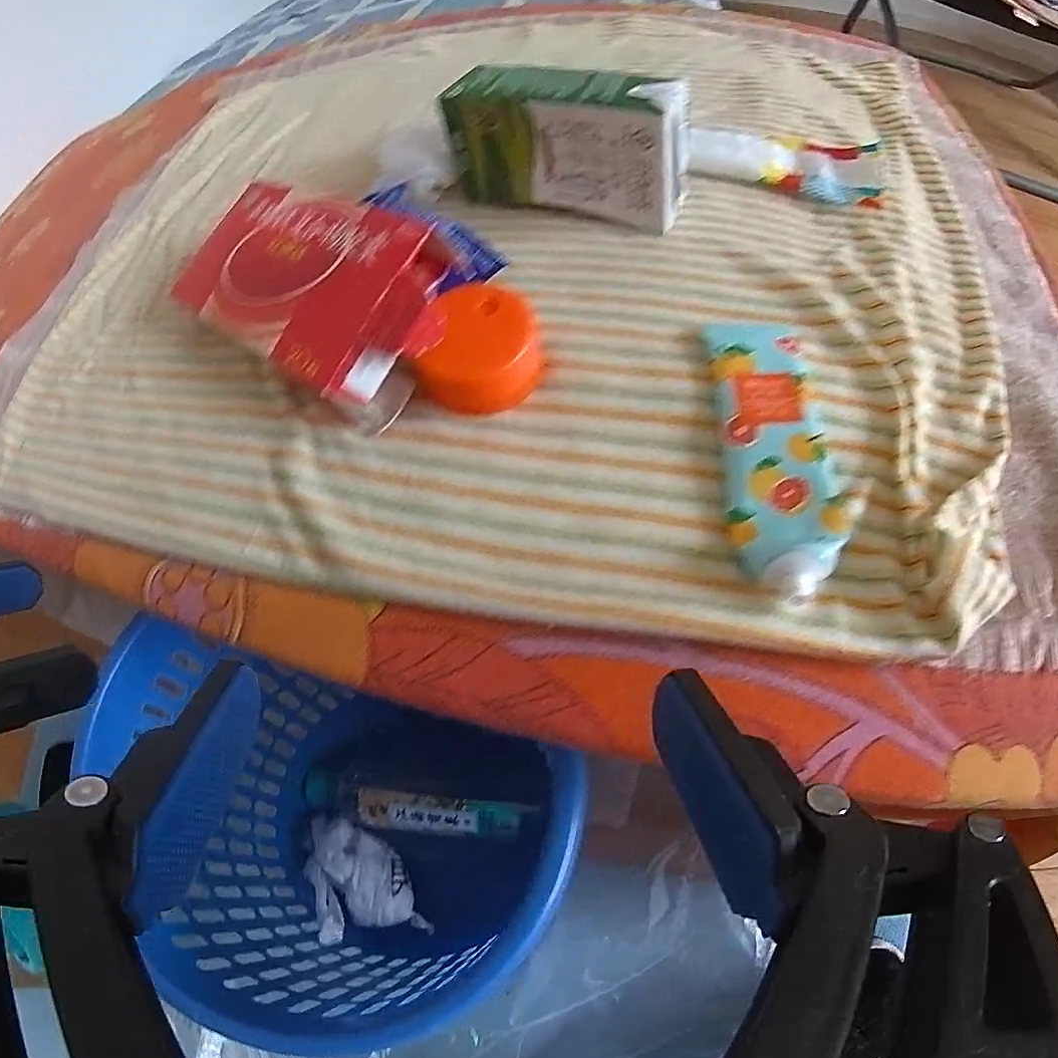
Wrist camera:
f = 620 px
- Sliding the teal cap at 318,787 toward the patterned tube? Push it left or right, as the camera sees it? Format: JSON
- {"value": "right"}
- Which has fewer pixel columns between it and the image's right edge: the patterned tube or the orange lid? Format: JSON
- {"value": "the patterned tube"}
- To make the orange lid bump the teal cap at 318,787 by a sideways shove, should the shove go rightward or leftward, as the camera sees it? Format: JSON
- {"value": "leftward"}
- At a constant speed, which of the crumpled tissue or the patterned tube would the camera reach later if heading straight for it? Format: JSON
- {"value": "the crumpled tissue"}
